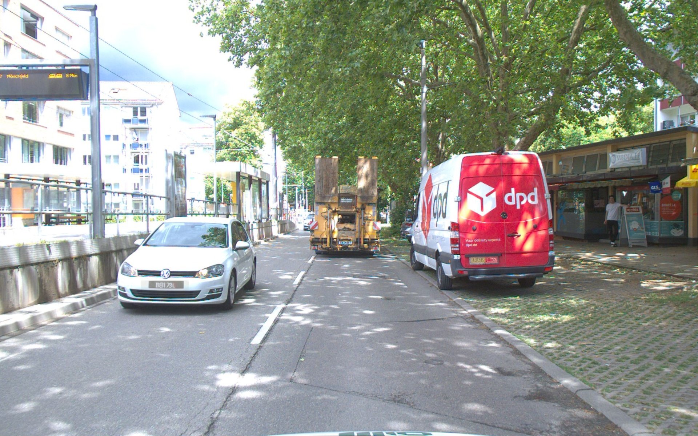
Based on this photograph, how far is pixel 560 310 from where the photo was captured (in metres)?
9.11

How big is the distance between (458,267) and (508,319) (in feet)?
7.53

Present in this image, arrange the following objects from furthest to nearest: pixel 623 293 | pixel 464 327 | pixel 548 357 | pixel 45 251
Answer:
pixel 623 293 → pixel 45 251 → pixel 464 327 → pixel 548 357

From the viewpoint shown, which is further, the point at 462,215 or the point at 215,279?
the point at 462,215

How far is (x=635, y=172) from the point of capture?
21284 millimetres

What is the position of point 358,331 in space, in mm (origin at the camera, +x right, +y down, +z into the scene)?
(49, 1478, 7745)

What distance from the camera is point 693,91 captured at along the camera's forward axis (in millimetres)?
9935

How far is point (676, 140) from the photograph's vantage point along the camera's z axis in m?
21.2

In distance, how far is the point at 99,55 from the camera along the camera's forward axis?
1114cm

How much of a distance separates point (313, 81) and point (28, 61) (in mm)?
10910

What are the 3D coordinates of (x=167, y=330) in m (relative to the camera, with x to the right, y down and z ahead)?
(-2.49, 1.47, 7.80)

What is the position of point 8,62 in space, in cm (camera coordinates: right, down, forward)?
(-651, -273, 1105)

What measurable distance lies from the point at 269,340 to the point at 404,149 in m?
16.9

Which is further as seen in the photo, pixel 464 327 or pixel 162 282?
pixel 162 282

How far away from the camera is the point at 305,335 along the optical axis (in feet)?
24.6

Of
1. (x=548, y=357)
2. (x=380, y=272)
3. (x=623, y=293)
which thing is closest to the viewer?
(x=548, y=357)

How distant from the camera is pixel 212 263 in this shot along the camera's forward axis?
957cm

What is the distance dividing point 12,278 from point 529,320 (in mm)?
7198

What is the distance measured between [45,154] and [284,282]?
3548cm

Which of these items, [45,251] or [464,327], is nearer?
[464,327]

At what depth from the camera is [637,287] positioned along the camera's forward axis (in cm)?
1126

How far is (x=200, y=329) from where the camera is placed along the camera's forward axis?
788cm

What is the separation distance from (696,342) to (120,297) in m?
9.01
